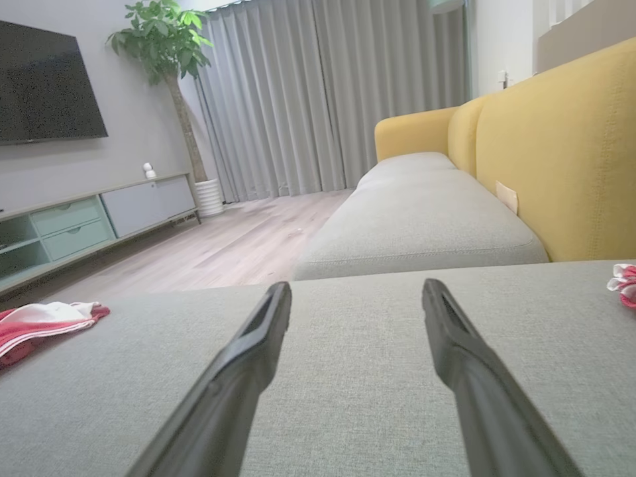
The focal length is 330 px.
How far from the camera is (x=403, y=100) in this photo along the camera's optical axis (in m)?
3.638

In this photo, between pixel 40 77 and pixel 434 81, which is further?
pixel 434 81

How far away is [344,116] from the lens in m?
3.852

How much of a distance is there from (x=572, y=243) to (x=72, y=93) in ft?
10.489

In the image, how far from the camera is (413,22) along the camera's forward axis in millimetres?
3394

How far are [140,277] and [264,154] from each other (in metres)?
2.575

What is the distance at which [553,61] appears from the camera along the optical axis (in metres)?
1.339

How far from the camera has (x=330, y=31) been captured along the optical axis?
3636mm

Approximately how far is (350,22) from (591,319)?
13.202 feet

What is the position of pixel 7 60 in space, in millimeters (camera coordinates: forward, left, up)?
(2167, 1911, 1096)

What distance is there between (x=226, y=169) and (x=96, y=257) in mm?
2085

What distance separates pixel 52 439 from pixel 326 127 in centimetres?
393.4

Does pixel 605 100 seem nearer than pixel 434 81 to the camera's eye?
Yes

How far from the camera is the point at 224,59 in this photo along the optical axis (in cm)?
404.4

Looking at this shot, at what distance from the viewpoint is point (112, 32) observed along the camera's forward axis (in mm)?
3067

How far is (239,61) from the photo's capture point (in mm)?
4005

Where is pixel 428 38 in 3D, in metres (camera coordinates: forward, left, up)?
(3.397, -1.141, 2.068)

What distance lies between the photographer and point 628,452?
0.547ft

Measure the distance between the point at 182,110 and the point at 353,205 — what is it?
10.307 feet

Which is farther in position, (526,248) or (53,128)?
(53,128)

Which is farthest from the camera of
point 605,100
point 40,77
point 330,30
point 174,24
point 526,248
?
point 330,30

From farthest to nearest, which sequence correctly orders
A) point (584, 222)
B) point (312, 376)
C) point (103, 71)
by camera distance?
point (103, 71) > point (584, 222) > point (312, 376)

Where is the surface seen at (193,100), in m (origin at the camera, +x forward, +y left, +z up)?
(4.146, 1.463, 1.633)
